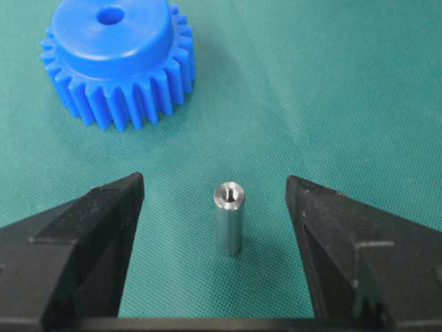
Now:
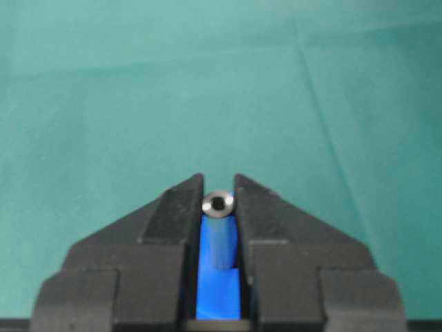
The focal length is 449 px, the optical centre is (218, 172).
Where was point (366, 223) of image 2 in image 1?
[247, 20]
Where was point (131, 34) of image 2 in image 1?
out of view
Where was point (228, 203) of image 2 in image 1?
moved
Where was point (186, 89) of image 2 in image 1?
out of view
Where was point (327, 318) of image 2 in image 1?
on the gripper
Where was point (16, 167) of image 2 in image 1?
out of view
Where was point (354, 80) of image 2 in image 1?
out of view
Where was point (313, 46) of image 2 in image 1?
out of view
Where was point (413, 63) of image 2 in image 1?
out of view
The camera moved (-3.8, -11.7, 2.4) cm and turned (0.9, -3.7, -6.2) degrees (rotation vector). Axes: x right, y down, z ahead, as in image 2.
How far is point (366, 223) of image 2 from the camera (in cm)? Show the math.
Same point in image 1: (247, 20)
Lens distortion: small
Corrected for the turn = (247, 20) rotated by (-0.9, 3.7, 6.2) degrees = (292, 32)
Disparity in y = 32 - 223 = -191 px
Pixels from centre = 32 - 172 = -140 px
Depth = (focal length · move down - pixels from centre · move ahead) / disparity = (449 · (-11.7) - (-140) · 2.4) / (-191) = (-5253.3 - (-336)) / (-191) = -4917.3 / (-191) = 25.7 cm
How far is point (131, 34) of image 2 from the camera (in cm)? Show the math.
Same point in image 1: out of view, so can't triangulate
Estimated depth ≈ 34.5 cm
